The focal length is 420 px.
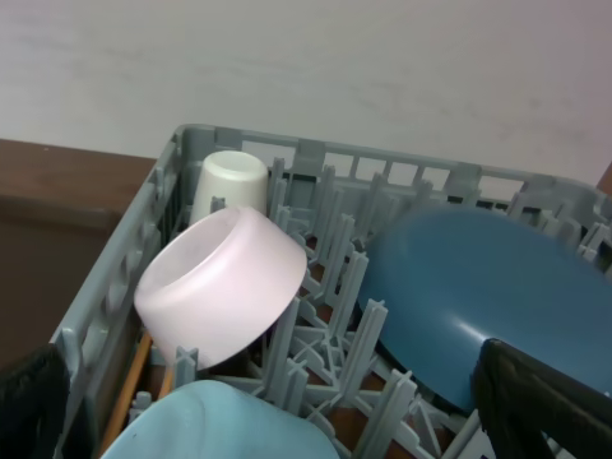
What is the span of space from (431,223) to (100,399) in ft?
0.85

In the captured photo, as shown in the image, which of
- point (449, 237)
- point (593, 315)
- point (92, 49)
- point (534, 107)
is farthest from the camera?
point (534, 107)

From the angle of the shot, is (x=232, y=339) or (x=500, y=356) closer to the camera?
(x=500, y=356)

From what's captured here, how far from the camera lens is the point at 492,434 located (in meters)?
0.09

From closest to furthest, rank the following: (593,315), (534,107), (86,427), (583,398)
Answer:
(583,398) → (86,427) → (593,315) → (534,107)

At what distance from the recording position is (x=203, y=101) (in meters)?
0.56

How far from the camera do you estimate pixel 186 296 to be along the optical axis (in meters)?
0.22

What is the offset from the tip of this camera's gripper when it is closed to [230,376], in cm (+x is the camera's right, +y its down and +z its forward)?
(-4.2, 6.6, 18.4)

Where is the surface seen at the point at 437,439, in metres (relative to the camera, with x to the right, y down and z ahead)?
(0.086, 0.138, 0.282)

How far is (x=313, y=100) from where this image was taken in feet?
1.89

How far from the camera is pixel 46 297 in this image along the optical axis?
316 mm

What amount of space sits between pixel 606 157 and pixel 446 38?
1.056ft

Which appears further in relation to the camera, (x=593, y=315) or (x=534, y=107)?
(x=534, y=107)

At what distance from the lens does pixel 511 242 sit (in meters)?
0.33

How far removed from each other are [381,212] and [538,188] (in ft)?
0.67

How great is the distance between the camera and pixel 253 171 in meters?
0.34

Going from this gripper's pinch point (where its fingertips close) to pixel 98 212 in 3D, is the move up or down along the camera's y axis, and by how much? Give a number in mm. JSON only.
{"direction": "up", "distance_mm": 53}

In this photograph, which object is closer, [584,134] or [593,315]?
[593,315]

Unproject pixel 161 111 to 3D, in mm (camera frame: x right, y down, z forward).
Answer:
(-203, -165, 560)

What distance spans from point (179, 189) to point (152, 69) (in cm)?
21.8

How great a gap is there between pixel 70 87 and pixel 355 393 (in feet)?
1.73

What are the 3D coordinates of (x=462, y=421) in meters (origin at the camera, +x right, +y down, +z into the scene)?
(0.103, 0.127, 0.286)

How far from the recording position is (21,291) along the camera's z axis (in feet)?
1.03

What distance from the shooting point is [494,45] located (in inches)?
22.36

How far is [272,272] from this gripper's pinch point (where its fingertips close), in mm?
141

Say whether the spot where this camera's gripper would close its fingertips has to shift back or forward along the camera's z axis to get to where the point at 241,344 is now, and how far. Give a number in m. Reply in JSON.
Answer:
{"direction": "forward", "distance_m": 0.131}

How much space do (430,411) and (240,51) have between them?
0.46 m
